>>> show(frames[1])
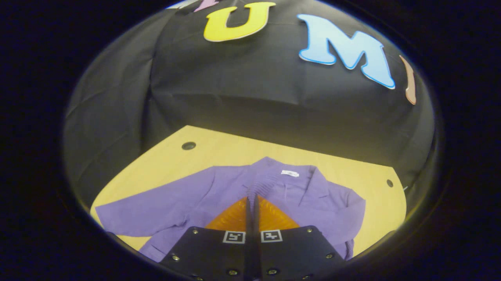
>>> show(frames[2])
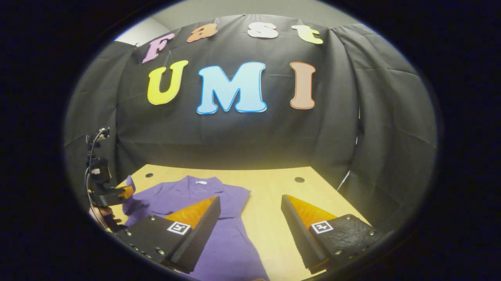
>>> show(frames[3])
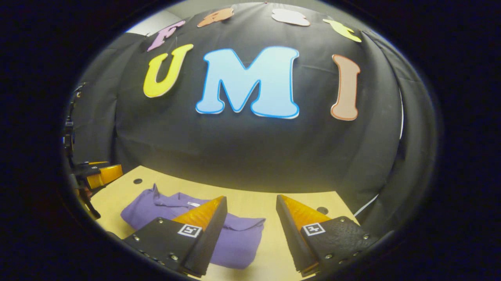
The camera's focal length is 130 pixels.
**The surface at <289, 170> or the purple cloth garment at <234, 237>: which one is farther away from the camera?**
The surface at <289, 170>

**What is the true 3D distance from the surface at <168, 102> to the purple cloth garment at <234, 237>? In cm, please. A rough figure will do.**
About 57 cm

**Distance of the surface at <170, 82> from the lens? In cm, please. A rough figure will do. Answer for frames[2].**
About 50 cm

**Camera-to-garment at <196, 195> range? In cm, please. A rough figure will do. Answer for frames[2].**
About 43 cm

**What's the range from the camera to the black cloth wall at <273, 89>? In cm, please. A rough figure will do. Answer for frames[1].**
About 33 cm

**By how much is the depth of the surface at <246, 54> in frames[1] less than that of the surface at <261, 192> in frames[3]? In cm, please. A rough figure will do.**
18 cm

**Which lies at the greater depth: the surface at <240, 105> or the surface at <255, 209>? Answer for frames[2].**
The surface at <240, 105>

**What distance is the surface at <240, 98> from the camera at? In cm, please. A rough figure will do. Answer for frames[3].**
About 36 cm

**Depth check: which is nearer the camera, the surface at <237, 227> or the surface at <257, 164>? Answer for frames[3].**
The surface at <237, 227>

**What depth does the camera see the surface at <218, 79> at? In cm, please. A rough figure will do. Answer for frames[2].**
About 52 cm

